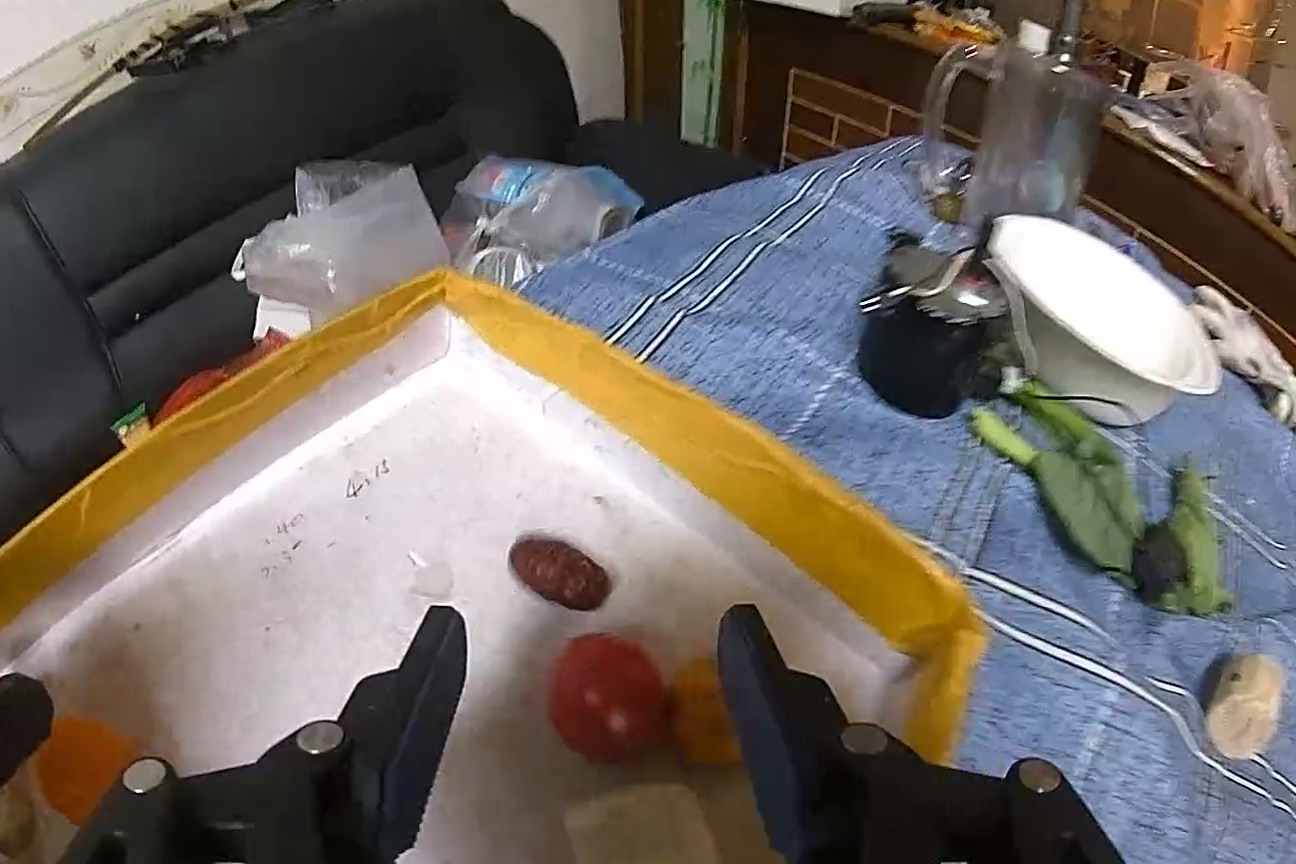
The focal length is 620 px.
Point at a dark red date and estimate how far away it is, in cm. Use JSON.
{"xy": [558, 572], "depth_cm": 16.6}
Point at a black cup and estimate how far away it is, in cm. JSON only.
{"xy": [921, 357], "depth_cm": 20.0}
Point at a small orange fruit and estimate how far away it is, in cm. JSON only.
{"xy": [701, 712], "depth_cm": 12.8}
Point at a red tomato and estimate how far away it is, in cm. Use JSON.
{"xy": [606, 696], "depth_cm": 12.7}
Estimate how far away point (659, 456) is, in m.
0.182
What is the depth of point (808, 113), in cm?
76.1
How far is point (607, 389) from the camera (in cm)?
18.6
